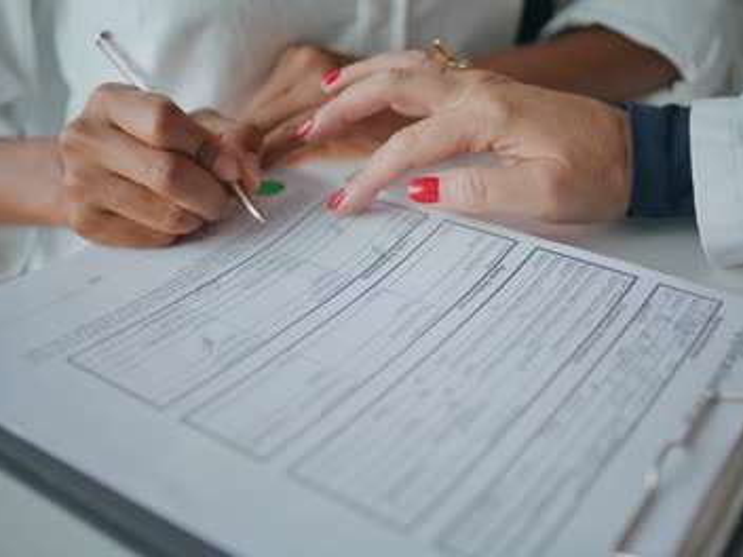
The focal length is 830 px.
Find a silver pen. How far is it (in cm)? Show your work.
Location: (144, 85)
Edges: (98, 36), (264, 220)
Apparent size = sqrt((264 - 98)^2 + (220 - 36)^2) = 248 px
True size ≈ 13.4 cm
Depth = focal length * true size / apparent size = 830 * 13.4 / 248 = 44.8 cm
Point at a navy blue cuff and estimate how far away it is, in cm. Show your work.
Location: (661, 161)
Edges: (655, 106), (663, 216)
Apparent size = sqrt((663 - 655)^2 + (216 - 106)^2) = 110 px
True size ≈ 5.7 cm
Depth = focal length * true size / apparent size = 830 * 5.7 / 110 = 43.0 cm
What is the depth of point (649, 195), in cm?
42.3
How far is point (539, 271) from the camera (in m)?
0.378
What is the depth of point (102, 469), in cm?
28.8
